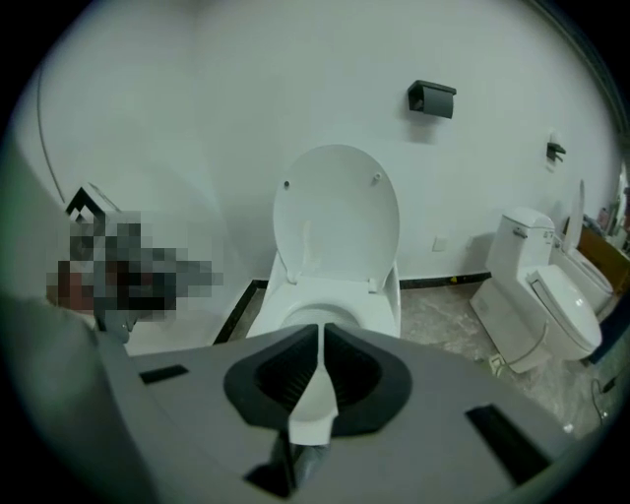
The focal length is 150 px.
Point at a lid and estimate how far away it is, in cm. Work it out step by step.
Location: (336, 205)
Endpoints: (332, 278), (342, 146)
Span in the image = sqrt((342 - 332)^2 + (278 - 146)^2) = 132 px
Physical span: about 37.7 cm
Depth = focal length * physical span / span in the image = 150 * 37.7 / 132 = 42.8 cm
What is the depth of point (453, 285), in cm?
84.8
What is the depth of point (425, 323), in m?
0.684
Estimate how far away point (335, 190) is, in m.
0.381
